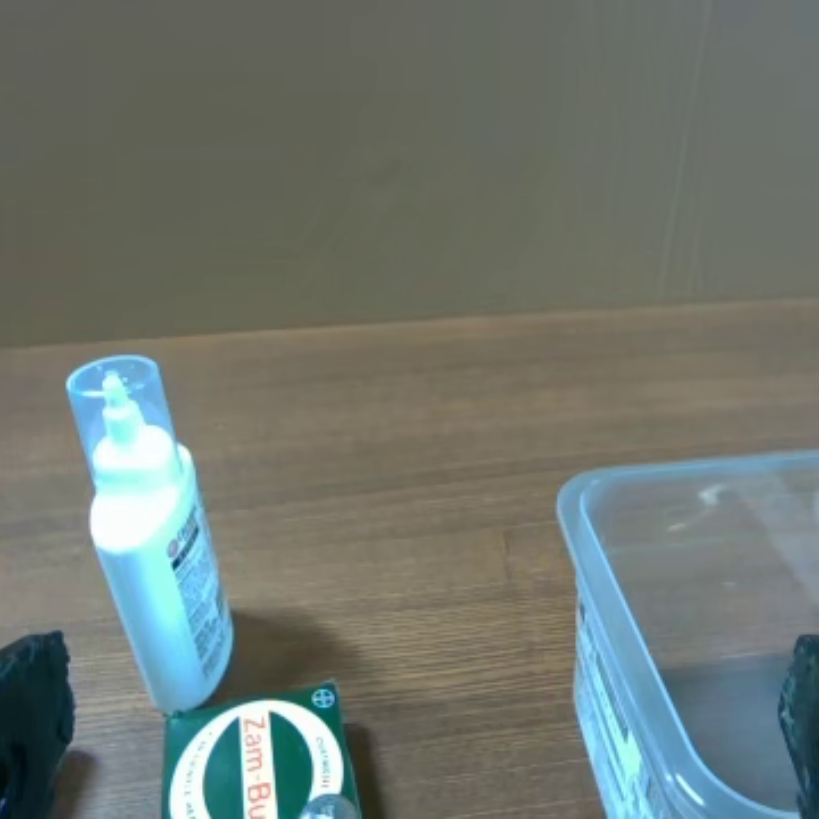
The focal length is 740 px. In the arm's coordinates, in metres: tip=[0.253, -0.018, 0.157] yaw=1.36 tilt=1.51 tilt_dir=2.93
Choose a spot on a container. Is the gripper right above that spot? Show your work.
Container: pixel (731, 547)
Spot straight below the gripper: below the picture
Gap right in the picture ≈ 0.118 m
Gap up in the picture ≈ 0.165 m
Picture right, in the arm's axes = (cos(yaw), sin(yaw)) = (cos(1.36), sin(1.36)) = (0.209, 0.978)
Picture up, in the arm's axes = (-sin(yaw), cos(yaw)) = (-0.978, 0.209)
Move = gap right × picture right + gap up × picture up = 0.118 × (0.209, 0.978) + 0.165 × (-0.978, 0.209) = (-0.137, 0.150) m
Target = tip + move = (0.253, -0.018) + (-0.137, 0.150) = (0.116, 0.132) m
Length of the move = √((-0.137)² + 0.150²) = 0.203 m
Lined up (within 0.02 m)? 0.203 ≥ 0.02, so no
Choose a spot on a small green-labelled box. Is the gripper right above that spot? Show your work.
Small green-labelled box: pixel (255, 765)
Spot straight below the gripper: below the picture
Gap right in the picture ≈ -0.060 m
Gap up in the picture ≈ 0.086 m
Picture right, in the arm's axes = (cos(yaw), sin(yaw)) = (cos(1.36), sin(1.36)) = (0.209, 0.978)
Picture up, in the arm's axes = (-sin(yaw), cos(yaw)) = (-0.978, 0.209)
Move = gap right × picture right + gap up × picture up = -0.060 × (0.209, 0.978) + 0.086 × (-0.978, 0.209) = (-0.097, -0.041) m
Target = tip + move = (0.253, -0.018) + (-0.097, -0.041) = (0.156, -0.059) m
Length of the move = √((-0.097)² + (-0.041)²) = 0.105 m
Lined up (within 0.02 m)? 0.105 ≥ 0.02, so no
